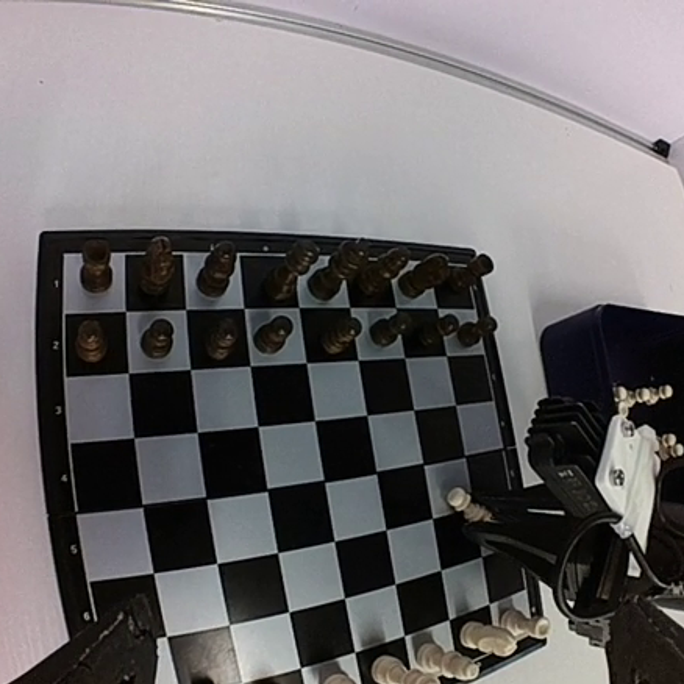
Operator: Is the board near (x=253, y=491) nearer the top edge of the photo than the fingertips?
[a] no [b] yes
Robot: [b]
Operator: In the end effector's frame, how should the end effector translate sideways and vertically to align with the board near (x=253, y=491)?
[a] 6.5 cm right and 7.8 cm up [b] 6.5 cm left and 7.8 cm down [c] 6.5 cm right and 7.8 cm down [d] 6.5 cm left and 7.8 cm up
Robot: [b]
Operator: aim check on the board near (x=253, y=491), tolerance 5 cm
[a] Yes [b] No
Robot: [b]
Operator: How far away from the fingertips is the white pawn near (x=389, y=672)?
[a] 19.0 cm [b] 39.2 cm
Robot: [a]
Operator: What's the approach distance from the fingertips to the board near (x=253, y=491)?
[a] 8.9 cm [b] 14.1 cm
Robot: [b]
